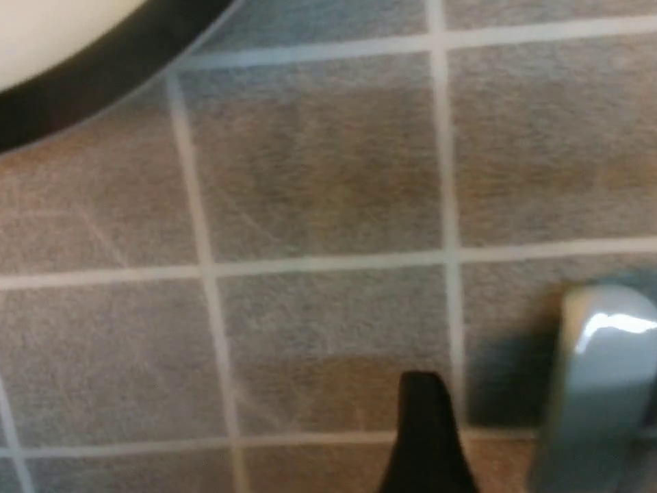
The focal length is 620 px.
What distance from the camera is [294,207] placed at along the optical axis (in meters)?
0.118

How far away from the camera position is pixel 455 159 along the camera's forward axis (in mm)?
114

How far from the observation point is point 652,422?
0.126 meters

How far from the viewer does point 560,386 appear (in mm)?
116

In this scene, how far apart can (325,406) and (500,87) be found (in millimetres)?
72

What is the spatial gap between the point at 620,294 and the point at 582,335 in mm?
10

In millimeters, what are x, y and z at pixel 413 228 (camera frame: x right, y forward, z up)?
(16, 118, 3)

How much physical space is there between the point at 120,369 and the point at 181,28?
0.073 metres

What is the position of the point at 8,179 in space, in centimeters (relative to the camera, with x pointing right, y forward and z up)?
(-6.0, 11.9, 1.3)

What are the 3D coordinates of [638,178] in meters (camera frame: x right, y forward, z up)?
(0.057, 0.114, 0.012)

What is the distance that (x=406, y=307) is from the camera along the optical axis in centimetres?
12.3

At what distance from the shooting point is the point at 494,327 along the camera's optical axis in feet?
0.404

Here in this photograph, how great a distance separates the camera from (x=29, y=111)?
0.093m

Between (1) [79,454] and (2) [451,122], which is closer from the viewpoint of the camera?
(2) [451,122]

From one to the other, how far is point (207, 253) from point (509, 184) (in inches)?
2.32

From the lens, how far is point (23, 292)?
125 mm

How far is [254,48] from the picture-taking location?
4.36 inches

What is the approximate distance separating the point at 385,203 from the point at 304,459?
0.059 meters

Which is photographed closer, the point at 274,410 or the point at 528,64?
the point at 528,64

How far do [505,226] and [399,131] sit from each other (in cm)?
2.7
